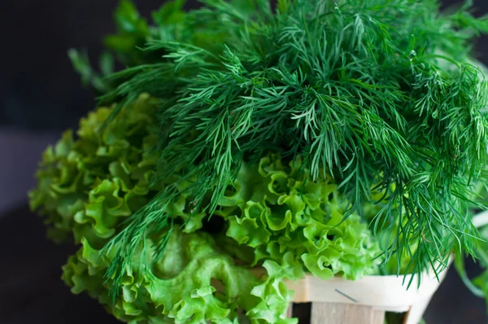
**I'm curious how long the green leafy vegetable at (191, 253) is.**
~23.0 centimeters

**What depth would a depth sensor at the camera report for the green leafy vegetable at (191, 253)?**
~51.6 centimeters

**Tell me how far it is between the green leafy vegetable at (191, 253) and the frilly green lettuce at (298, 221).**
~7.3 centimeters

